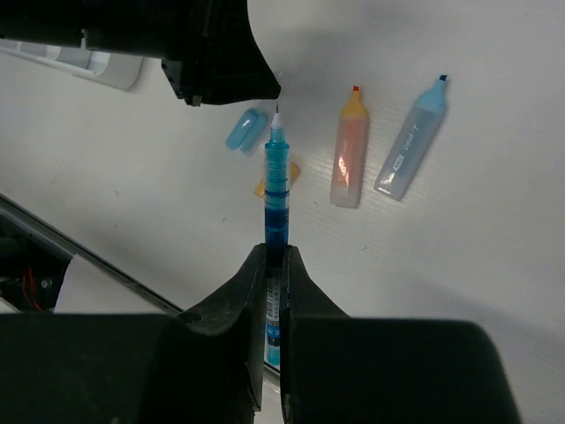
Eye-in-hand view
From where the camera stands, is the spot at pixel column 260, row 68 or the spot at pixel column 93, row 104 closer?
the spot at pixel column 260, row 68
Please tell me whether the spot at pixel column 529, row 128 or the spot at pixel column 357, row 24 is farther from the camera.
the spot at pixel column 357, row 24
Tell me the distance from the viewpoint to the spot at pixel column 513, row 211. Give it in inches.
9.7 inches
Can you see whether the spot at pixel column 318, row 72 or the spot at pixel column 433, row 49 is farther from the camera?
the spot at pixel column 318, row 72
